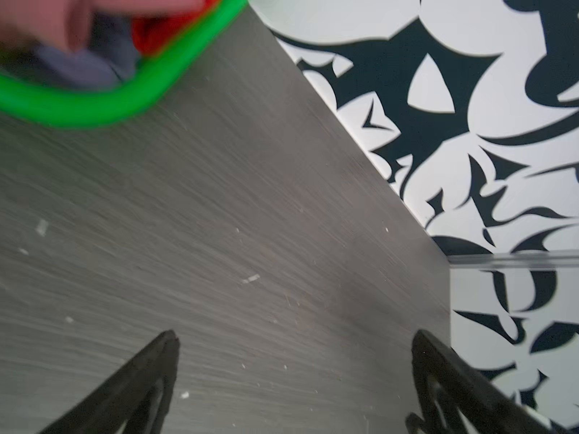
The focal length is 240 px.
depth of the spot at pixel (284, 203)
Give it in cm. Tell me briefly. 34.6 centimetres from the camera.
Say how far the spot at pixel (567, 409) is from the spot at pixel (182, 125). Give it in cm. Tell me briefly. I get 91.0 centimetres.
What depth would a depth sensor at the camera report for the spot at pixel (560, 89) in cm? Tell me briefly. It's 36.8 centimetres away.
